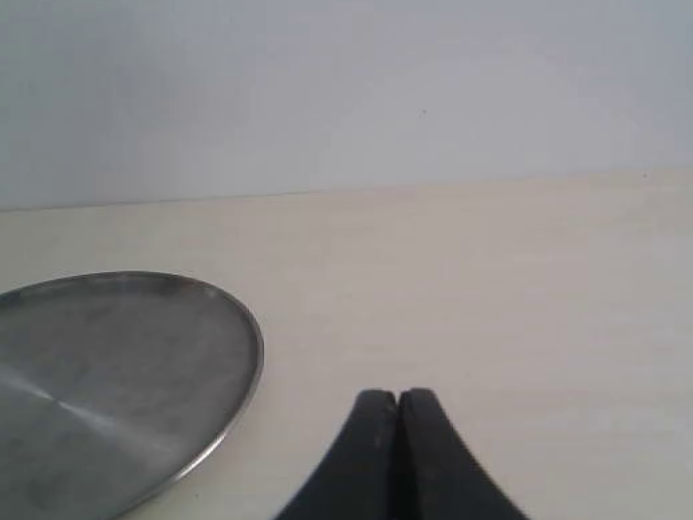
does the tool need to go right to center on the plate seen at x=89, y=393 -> No.
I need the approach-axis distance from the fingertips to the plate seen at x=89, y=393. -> 0.299 m ahead.
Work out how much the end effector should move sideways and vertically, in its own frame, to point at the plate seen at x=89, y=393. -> Go 0.208 m to the left and 0.177 m down.
